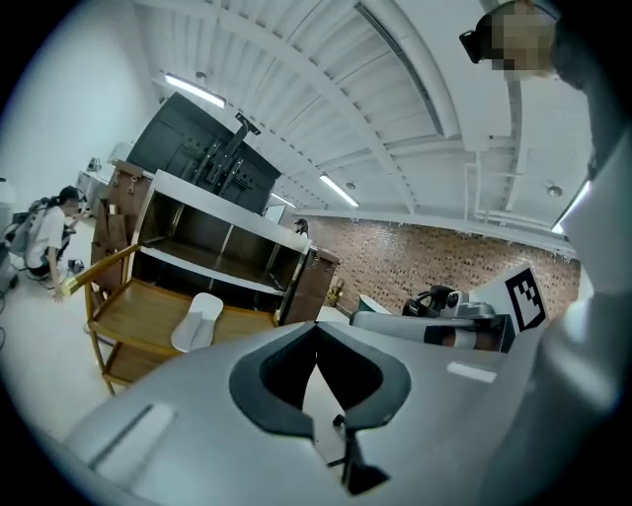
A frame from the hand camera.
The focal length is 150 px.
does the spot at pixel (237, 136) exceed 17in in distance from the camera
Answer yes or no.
Yes.
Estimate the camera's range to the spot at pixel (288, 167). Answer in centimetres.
368.7cm.
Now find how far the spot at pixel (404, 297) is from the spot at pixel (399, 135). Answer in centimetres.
272.6cm.
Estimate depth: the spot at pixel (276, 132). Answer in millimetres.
2461mm.
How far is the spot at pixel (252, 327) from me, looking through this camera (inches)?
21.5in.
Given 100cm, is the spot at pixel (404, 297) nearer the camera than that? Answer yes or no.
No.
